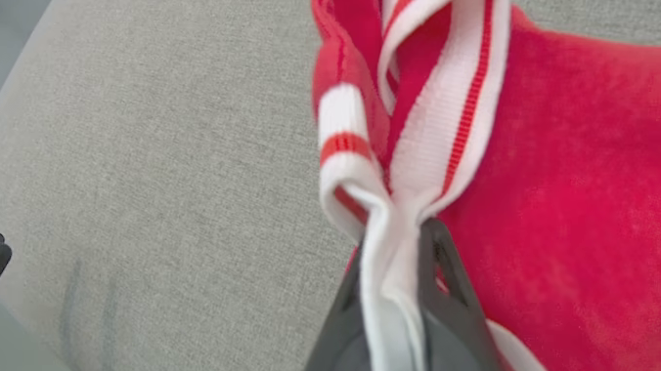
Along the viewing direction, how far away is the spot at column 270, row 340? It's about 0.222 m away.
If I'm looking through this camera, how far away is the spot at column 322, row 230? 0.222 m or so.
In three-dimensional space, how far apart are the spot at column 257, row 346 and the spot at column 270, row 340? It comes to 0.007 m.
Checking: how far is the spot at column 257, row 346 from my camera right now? 0.224 m.
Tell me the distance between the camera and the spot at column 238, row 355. The depth is 0.227 m.
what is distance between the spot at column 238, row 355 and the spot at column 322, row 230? They're about 0.067 m apart.
